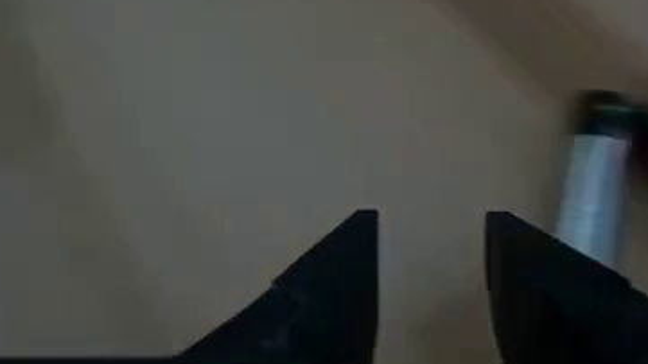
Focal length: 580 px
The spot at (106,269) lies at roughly 16 cm from the camera.
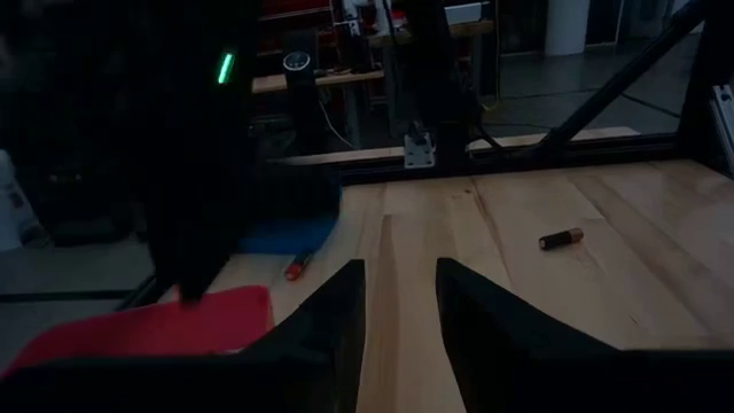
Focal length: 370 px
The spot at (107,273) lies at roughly 211 cm from the camera.
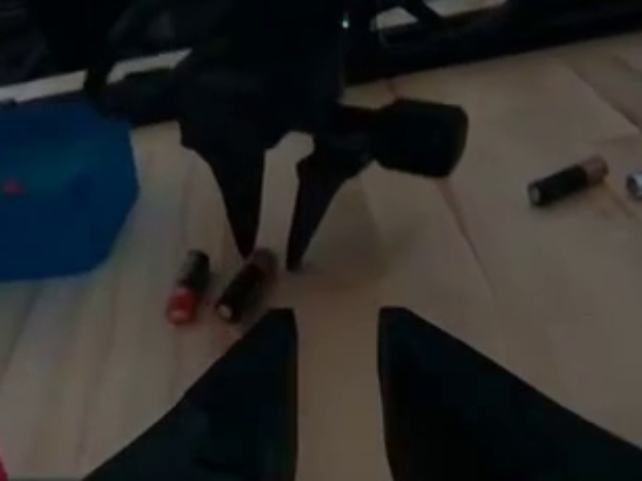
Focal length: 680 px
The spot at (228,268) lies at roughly 40 cm from the camera.
